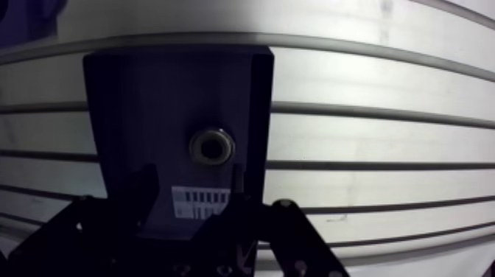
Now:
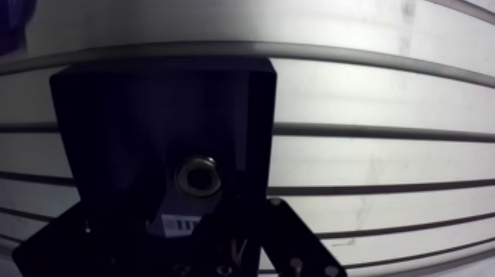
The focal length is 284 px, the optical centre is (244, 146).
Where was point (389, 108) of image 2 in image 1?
[372, 91]
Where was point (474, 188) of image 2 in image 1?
[459, 170]
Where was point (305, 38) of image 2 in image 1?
[298, 30]
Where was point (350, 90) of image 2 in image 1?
[337, 75]
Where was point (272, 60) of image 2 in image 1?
[270, 47]
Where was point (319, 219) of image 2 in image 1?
[313, 193]
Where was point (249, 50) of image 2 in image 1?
[251, 40]
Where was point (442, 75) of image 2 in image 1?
[420, 63]
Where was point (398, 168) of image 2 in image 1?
[384, 146]
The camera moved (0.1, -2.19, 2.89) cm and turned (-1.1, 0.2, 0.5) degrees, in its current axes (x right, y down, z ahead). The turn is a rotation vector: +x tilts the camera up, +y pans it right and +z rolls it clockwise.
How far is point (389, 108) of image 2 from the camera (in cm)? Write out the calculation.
Same point in image 1: (372, 91)
Lens distortion: too large to triangulate
Estimated depth ≈ 17.1 cm
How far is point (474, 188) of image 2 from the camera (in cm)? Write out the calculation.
Same point in image 1: (459, 170)
Lens distortion: too large to triangulate
Estimated depth ≈ 20.9 cm
